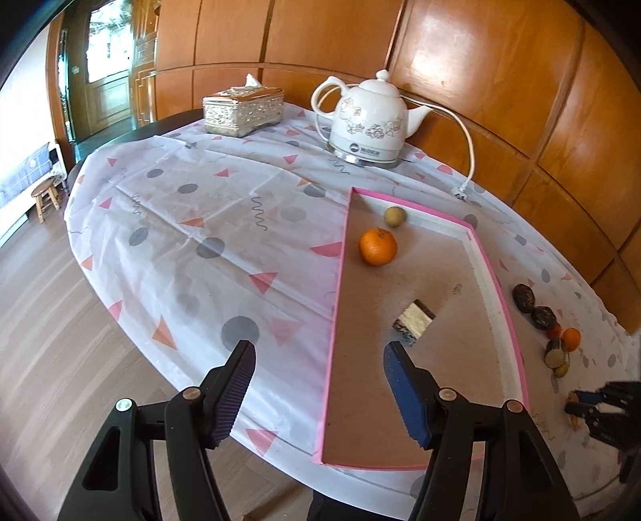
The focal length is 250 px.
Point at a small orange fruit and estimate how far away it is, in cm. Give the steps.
Pixel: (377, 245)
Edge pixels: (371, 228), (383, 264)
Apparent size = sqrt((383 - 371)^2 + (264 - 228)^2) = 38 px
True size ≈ 3.8 cm
Distance from the camera = focal length * true size / apparent size = 250 * 3.8 / 38 = 25.0 cm
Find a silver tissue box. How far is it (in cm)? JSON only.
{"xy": [236, 111], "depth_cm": 40.0}
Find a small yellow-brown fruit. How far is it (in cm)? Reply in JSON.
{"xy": [395, 216], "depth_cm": 29.5}
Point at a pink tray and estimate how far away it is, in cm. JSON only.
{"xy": [468, 348], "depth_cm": 20.6}
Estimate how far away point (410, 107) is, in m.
0.434
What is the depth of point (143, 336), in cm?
18.6
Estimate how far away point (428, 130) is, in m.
0.451
